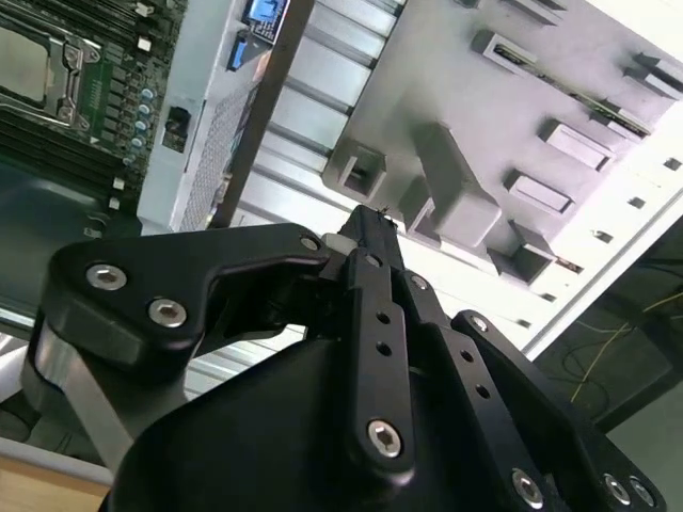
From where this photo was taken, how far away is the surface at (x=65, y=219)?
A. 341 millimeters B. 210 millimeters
A
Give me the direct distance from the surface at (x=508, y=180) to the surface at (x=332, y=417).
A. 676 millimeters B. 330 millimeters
B
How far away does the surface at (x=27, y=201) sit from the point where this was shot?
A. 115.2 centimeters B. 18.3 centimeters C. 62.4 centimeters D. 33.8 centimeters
D
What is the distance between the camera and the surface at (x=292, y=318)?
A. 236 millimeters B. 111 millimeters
B
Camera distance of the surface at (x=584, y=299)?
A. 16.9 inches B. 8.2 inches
A
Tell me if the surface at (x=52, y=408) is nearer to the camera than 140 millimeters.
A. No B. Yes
B
